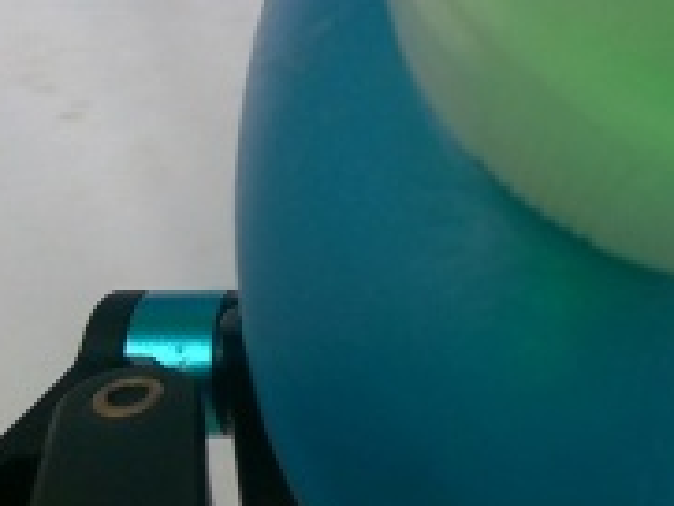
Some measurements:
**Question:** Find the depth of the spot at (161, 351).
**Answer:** ~8.7 centimetres

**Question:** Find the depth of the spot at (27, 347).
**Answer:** ~24.6 centimetres

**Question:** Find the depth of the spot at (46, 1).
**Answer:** ~27.6 centimetres

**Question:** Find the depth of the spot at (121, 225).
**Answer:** ~25.3 centimetres

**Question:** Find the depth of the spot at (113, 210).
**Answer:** ~25.4 centimetres

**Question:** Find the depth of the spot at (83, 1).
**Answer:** ~27.5 centimetres

